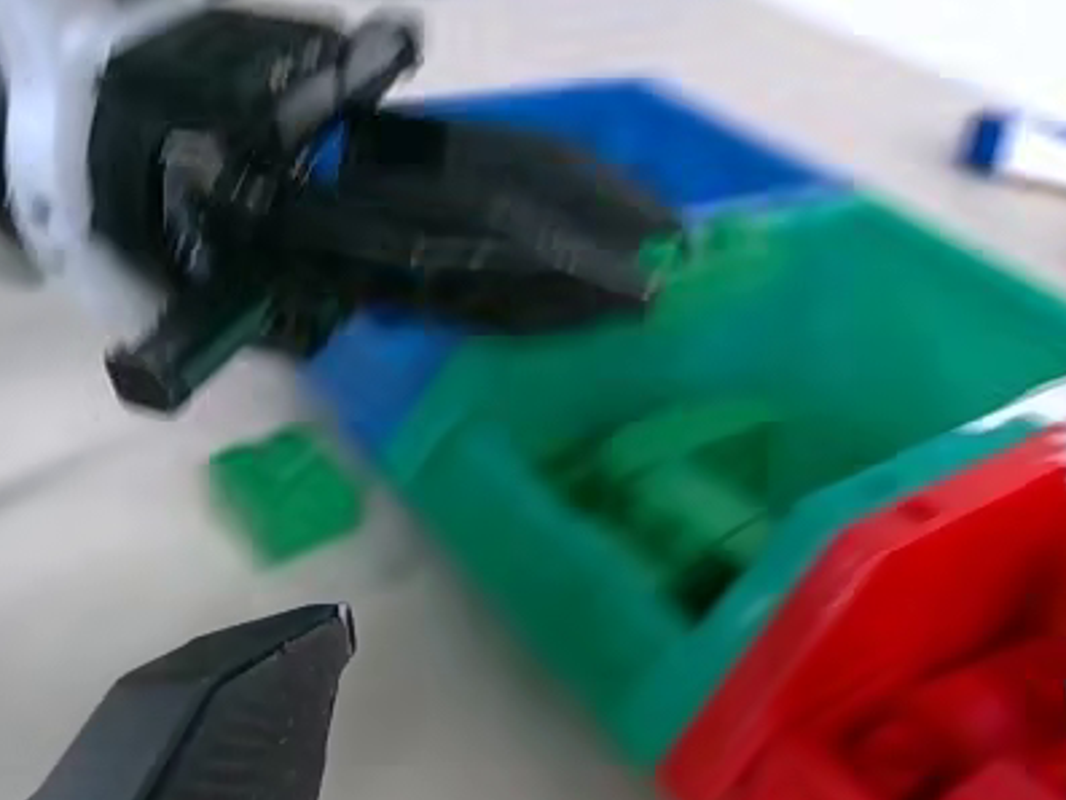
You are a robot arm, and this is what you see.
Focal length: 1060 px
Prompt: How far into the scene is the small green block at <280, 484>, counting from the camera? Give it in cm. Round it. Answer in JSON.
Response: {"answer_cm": 29}

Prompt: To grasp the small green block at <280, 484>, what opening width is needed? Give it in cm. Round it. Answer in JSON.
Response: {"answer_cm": 3}

